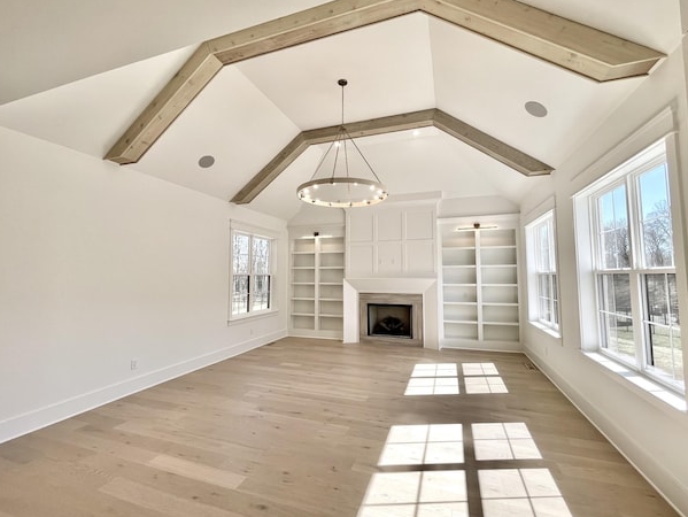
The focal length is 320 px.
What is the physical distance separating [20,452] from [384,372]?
3843mm

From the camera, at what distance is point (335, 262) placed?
7512 mm

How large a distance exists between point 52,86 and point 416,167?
5071mm

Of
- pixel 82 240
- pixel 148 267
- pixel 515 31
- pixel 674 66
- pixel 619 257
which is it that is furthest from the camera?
pixel 148 267

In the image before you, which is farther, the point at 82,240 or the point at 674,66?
the point at 82,240

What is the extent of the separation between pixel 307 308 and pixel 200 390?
374cm

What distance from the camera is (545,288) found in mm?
5058

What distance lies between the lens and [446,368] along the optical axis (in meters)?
4.97

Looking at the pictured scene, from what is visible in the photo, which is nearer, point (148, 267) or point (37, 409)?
point (37, 409)

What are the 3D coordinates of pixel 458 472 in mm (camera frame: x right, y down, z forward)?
(835, 1551, 2328)

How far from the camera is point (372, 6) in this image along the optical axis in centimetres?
248

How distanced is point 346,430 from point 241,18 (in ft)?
10.9

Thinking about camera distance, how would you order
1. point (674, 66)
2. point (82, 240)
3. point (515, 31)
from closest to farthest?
point (674, 66)
point (515, 31)
point (82, 240)

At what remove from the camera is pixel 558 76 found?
2.63 meters

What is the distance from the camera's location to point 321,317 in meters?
7.53

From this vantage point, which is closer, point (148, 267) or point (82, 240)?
point (82, 240)

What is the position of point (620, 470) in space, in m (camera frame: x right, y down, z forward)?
(2.01, 1.53, 2.30)

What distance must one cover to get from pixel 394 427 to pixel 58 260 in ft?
12.3

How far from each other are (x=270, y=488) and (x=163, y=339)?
3.07 meters

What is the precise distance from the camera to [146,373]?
4.21 metres

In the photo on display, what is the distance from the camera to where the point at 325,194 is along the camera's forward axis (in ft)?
16.9

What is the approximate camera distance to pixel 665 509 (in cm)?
192

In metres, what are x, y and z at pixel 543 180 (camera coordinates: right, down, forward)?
(2.84, -1.10, 4.48)
